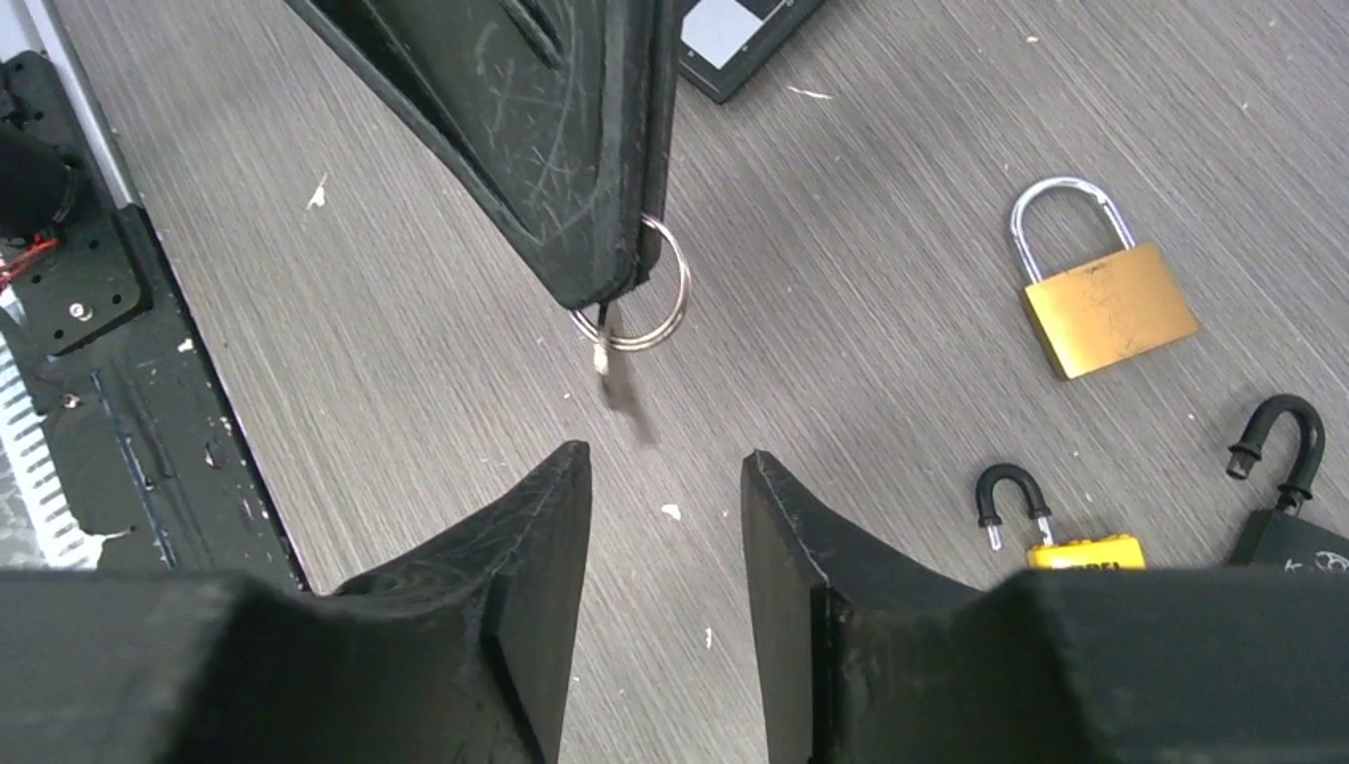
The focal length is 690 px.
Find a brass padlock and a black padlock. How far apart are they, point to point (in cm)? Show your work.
Brass padlock: at (1107, 309), depth ≈ 33.0 cm
Black padlock: at (1281, 541), depth ≈ 30.2 cm
Gap in the image plane ≈ 12.2 cm
Depth gap = 33.0 − 30.2 = 2.8 cm
Total distance = √(gap in the image plane² + depth gap²) = √(12.2² + 2.8²) = 12.5 cm
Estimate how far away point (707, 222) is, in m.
0.38
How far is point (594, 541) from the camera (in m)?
0.36
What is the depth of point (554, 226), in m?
0.10
